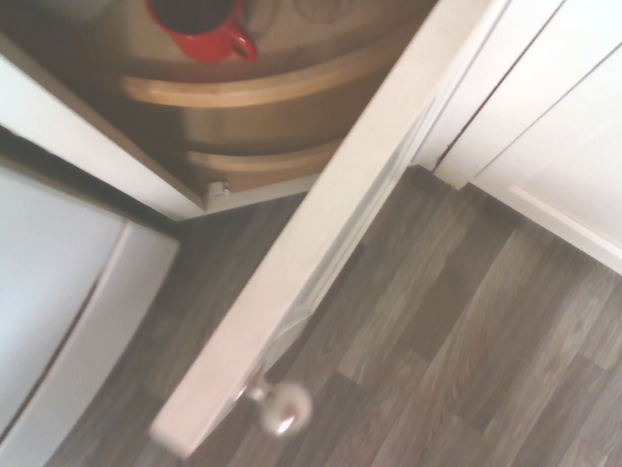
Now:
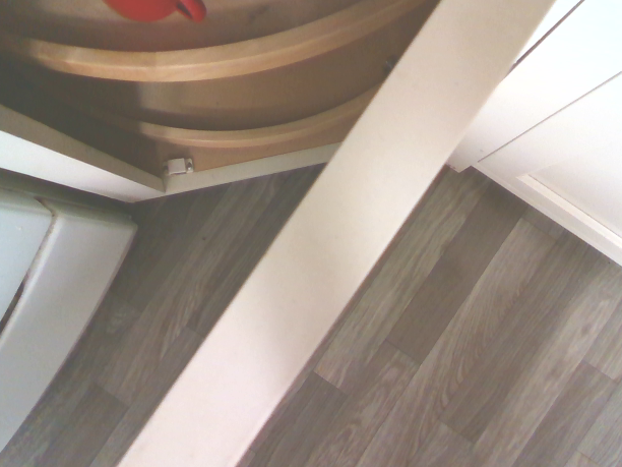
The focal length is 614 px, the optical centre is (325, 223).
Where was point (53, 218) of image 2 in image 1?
[123, 224]
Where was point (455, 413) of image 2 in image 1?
[465, 405]
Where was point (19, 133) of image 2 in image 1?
[119, 145]
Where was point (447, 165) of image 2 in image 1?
[448, 184]
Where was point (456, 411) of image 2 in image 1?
[466, 403]
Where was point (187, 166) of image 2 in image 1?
[224, 188]
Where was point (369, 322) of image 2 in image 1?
[384, 324]
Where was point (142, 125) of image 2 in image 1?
[189, 154]
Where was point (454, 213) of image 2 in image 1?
[456, 225]
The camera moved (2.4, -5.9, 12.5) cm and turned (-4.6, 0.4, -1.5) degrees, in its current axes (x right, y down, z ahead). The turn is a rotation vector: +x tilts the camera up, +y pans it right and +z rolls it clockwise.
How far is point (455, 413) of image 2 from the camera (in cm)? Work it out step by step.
Same point in image 1: (465, 405)
Lens distortion: small
Corrected for the turn = (465, 405) rotated by (4.6, -0.4, 1.5) degrees = (454, 356)
Disparity in y = 356 − 413 = -57 px
Pixels from centre = 356 − 223 = 133 px
Depth = (focal length × move down − pixels from centre × move ahead) / disparity = (614 × (-5.9) − 133 × 12.5) / (-57) = (-3622.6 − 1662.5) / (-57) = -5285.1 / (-57) = 92.7 cm
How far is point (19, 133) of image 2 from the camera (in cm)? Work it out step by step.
Same point in image 1: (119, 145)
Lens distortion: small
Corrected for the turn = (119, 145) rotated by (4.6, -0.4, 1.5) degrees = (114, 88)
Disparity in x = 114 − 19 = 95 px
Pixels from centre = 114 − 325 = -211 px
Depth = (focal length × move right − pixels from centre × move ahead) / disparity = (614 × 2.4 − (-211) × 12.5) / 95 = (1473.6 − (-2637.5)) / 95 = 4111.1 / 95 = 43.3 cm
